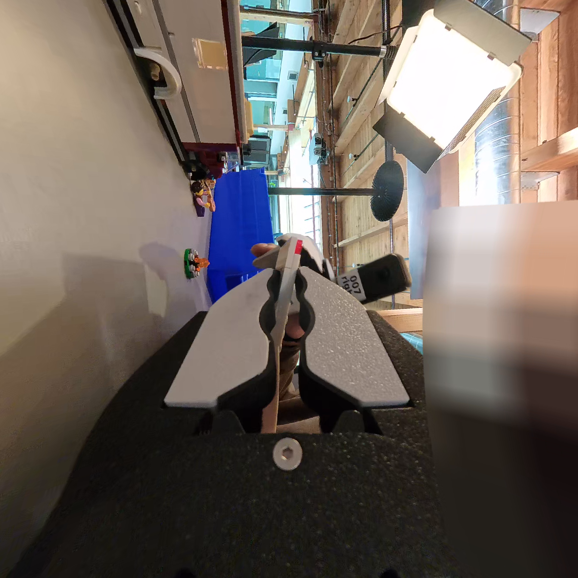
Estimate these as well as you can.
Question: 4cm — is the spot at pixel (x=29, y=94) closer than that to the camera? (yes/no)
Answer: No.

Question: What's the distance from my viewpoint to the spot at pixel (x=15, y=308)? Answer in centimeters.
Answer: 7.0cm.

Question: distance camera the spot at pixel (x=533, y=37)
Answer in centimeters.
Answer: 206.4cm.

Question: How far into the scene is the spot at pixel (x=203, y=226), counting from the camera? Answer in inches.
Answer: 13.9in.

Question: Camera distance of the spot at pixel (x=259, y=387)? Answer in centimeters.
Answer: 6.9cm.

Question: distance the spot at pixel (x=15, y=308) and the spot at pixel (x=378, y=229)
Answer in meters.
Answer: 4.763m.

